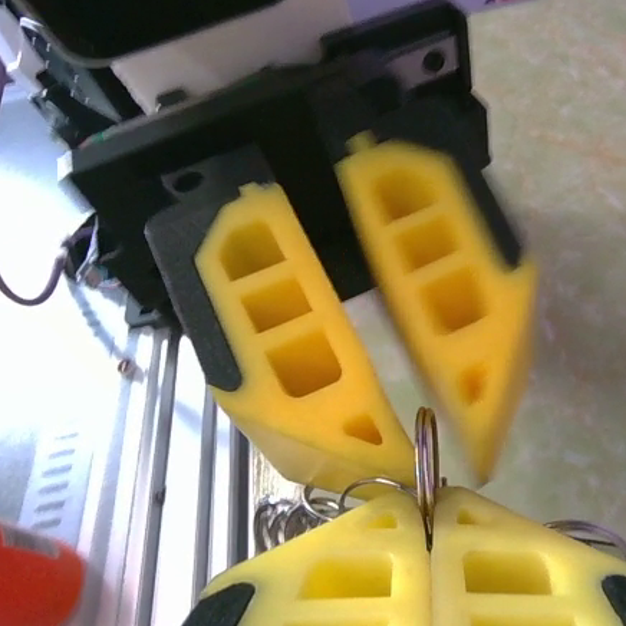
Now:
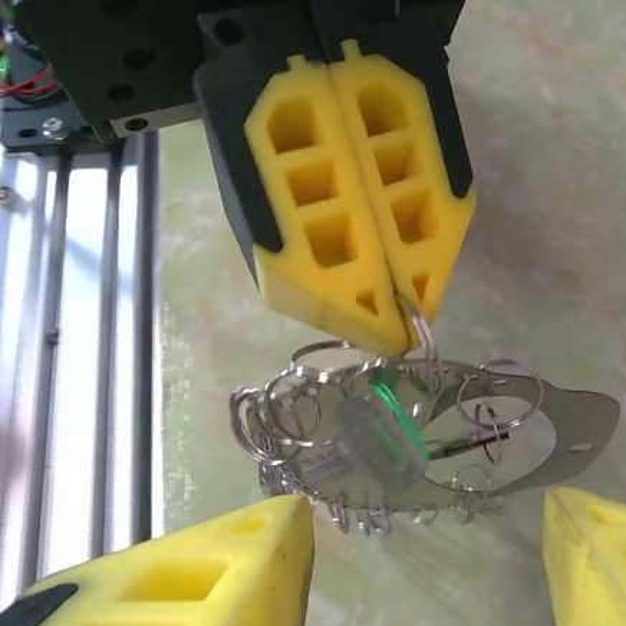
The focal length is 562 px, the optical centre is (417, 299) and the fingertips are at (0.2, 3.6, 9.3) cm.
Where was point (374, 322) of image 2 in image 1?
[374, 454]
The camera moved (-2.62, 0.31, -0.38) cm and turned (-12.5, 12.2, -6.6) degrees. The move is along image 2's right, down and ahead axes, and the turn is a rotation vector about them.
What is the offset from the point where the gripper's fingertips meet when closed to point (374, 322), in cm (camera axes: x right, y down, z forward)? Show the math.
Match in image 1: (374, 454)
Lens distortion: small
Corrected for the turn = (374, 454) rotated by (12.5, -12.2, 6.6) degrees = (242, 318)
Parallax in x = 242 - 374 = -132 px
Pixels from centre = 242 - 417 = -175 px
Depth = (focal length * move right - pixels from centre * move ahead) / parallax = (562 * (-2.62) - (-175) * (-0.38)) / (-132) = (-1472.44 - 66.5) / (-132) = -1538.94 / (-132) = 11.7 cm
Right of the camera = (x - centre x) * depth / focal length = (374 - 417) * 11.7 / 562 = -0.9 cm
Down from the camera = (y - centre y) * depth / focal length = (322 - 299) * 11.7 / 562 = 0.5 cm
From the fingertips = (right, down, depth) - fingertips = (-0.9, 0.5, 11.7) - (0.2, 3.6, 9.3) = (-1.1, -3.1, 2.4) cm
Between the fingers? no
